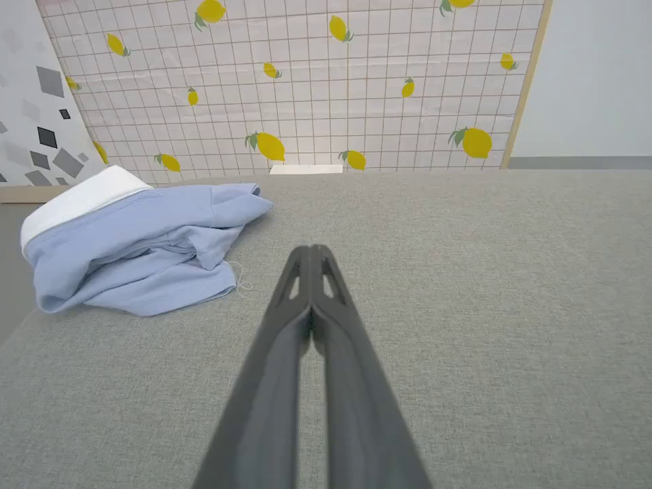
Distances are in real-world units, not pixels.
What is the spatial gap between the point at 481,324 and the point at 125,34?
3.380 ft

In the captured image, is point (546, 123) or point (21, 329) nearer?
point (21, 329)

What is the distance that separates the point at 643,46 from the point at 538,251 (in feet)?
3.60

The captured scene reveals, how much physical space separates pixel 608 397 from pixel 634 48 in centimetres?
120.5

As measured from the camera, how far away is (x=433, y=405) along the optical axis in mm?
223

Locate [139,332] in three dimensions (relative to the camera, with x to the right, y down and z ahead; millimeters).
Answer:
(-159, 75, 271)

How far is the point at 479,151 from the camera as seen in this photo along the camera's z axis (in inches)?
38.06

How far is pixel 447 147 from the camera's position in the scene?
0.96m

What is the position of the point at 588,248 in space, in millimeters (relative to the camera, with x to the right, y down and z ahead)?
(249, 4, 329)

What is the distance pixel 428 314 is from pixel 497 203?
0.661ft

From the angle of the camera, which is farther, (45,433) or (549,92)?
(549,92)

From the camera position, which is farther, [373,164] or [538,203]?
[373,164]

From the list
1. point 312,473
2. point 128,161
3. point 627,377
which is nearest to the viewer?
point 312,473

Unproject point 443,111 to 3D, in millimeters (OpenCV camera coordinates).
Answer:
(314, -359, 901)

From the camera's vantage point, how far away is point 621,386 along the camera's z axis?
0.748 feet

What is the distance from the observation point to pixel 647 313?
0.27m

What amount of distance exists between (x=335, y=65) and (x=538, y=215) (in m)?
0.66

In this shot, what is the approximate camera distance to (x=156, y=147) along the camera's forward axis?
991 mm

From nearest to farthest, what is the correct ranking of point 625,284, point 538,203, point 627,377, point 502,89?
1. point 627,377
2. point 625,284
3. point 538,203
4. point 502,89

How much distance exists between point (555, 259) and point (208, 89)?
89.3 cm

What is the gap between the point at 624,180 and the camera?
17.65 inches

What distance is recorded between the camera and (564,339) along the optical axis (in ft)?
0.83

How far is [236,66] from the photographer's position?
0.84 meters
